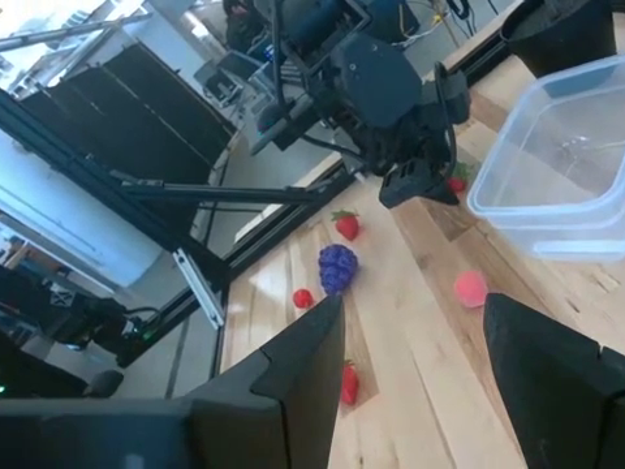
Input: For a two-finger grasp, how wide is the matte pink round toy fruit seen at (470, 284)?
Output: I'd say 2.9 cm.
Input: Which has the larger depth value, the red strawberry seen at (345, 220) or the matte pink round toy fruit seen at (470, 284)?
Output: The red strawberry is the farther one.
